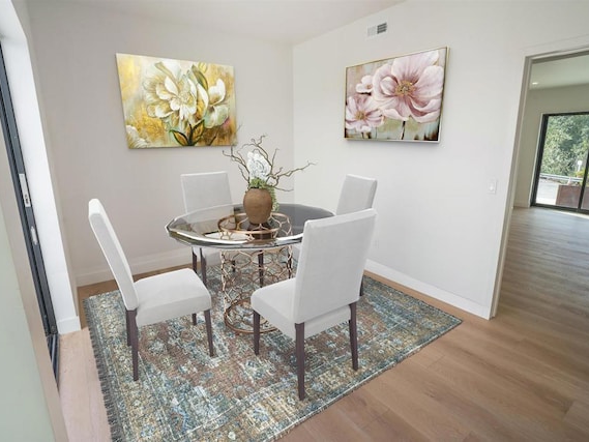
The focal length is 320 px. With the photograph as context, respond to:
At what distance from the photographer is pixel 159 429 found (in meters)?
1.66

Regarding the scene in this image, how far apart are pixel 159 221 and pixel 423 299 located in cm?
288

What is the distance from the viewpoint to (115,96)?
3.18 meters

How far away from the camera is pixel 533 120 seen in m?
6.99

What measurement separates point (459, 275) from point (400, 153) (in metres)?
1.25

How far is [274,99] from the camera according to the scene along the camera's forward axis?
4.15 m

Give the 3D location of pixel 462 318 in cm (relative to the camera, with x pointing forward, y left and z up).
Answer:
(265, -140, -81)

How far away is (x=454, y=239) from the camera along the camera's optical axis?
2.79 meters

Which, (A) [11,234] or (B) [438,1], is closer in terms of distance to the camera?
(A) [11,234]

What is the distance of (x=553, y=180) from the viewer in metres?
6.91

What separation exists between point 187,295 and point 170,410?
0.62 m

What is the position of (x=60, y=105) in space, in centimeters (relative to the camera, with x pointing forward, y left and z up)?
(296, 209, 104)

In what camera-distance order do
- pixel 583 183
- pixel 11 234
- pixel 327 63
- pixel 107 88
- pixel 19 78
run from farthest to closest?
pixel 583 183
pixel 327 63
pixel 107 88
pixel 19 78
pixel 11 234

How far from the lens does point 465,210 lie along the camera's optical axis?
8.79ft

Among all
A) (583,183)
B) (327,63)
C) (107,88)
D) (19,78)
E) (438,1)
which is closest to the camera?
(19,78)

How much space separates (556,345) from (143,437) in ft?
8.98

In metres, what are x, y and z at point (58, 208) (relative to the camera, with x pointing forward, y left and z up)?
(2.49, 1.77, 0.09)

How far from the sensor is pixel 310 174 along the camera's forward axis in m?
4.25

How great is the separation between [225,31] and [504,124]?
9.72 ft

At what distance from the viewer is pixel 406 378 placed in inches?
78.6

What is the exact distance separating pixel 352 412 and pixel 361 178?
1.83m

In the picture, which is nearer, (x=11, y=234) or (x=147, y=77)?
(x=11, y=234)
